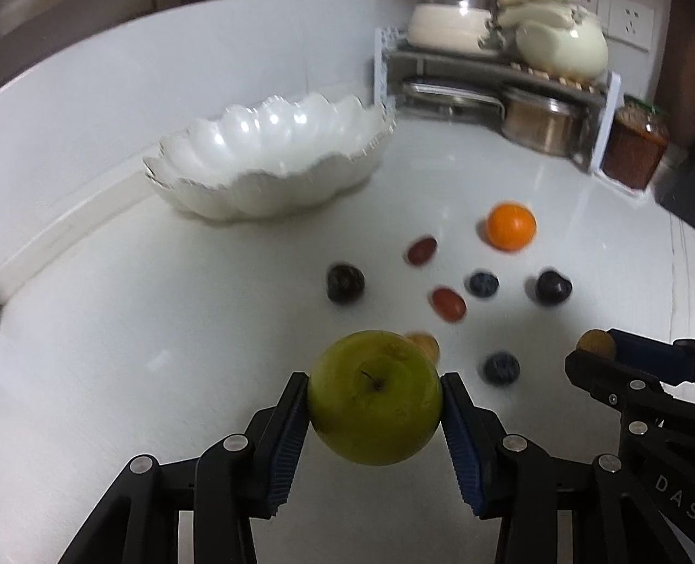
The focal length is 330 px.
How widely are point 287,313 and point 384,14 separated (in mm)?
631

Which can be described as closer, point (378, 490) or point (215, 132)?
point (378, 490)

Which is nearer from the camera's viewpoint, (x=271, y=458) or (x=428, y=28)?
(x=271, y=458)

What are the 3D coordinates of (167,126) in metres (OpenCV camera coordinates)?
(-0.255, -0.218, 0.381)

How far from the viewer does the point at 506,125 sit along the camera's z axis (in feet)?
1.512

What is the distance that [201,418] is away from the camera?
0.574 ft

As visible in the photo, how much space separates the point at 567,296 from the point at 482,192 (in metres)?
0.174

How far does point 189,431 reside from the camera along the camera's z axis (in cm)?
16.8

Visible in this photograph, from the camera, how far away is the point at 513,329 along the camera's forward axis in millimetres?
207

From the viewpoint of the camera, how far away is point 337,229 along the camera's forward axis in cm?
29.9

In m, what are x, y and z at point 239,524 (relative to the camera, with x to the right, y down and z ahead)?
(-0.022, 0.046, 0.050)

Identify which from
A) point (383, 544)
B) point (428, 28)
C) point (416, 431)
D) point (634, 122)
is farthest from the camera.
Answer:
point (428, 28)

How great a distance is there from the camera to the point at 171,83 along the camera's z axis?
1.140 feet

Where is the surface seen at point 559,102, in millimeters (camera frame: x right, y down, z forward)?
(303, -271, 364)

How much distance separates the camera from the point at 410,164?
0.397 meters

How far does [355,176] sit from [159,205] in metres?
0.257

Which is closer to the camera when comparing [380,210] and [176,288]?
[176,288]

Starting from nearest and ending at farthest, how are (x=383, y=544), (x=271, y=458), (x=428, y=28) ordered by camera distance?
(x=271, y=458), (x=383, y=544), (x=428, y=28)

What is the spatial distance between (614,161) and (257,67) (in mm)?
568

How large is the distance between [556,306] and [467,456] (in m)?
0.196

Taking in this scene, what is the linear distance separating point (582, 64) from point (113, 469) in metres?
0.682

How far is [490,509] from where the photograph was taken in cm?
5.7

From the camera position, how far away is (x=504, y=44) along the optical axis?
16.29 inches
